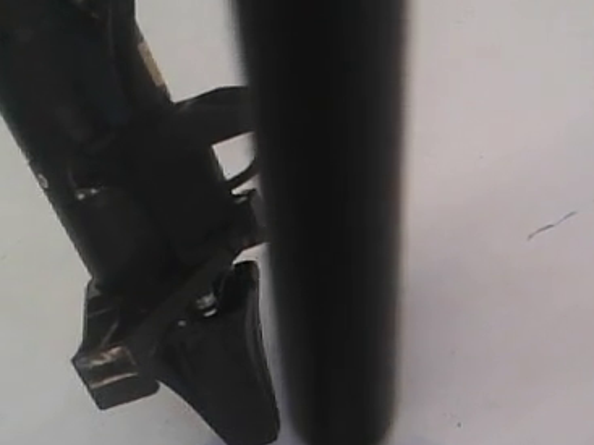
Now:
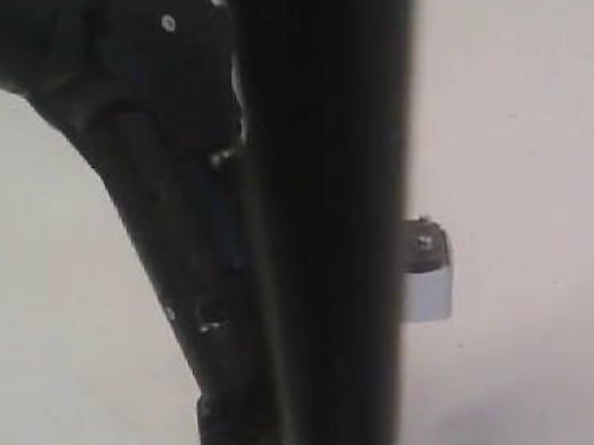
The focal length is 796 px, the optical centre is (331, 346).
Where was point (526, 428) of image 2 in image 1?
[447, 309]
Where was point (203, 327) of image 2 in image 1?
[79, 194]
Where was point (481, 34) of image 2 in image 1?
out of view
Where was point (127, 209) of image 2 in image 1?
out of view
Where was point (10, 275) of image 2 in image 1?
out of view
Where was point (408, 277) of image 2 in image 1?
hidden
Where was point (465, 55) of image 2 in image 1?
out of view
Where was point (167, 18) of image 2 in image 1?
out of view
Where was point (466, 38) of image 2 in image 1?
out of view
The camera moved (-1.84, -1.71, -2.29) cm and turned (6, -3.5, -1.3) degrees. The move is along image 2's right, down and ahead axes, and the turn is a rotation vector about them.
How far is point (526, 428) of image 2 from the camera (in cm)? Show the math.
Match in image 1: (447, 309)
Lens distortion: small
With the camera's turn undone = (447, 309) rotated by (-6, 3.5, 1.3) degrees = (497, 396)
Disparity in y = 396 - 428 = -32 px
Pixels from centre = 396 - 346 = 50 px
Depth = (focal length × move down - pixels from centre × move ahead) / disparity = (796 × (-1.71) - 50 × (-2.29)) / (-32) = (-1361.16 - (-114.5)) / (-32) = -1246.66 / (-32) = 39.0 cm
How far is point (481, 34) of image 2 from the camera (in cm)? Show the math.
Match in image 1: out of view, so can't triangulate
Estimated depth ≈ 63.0 cm
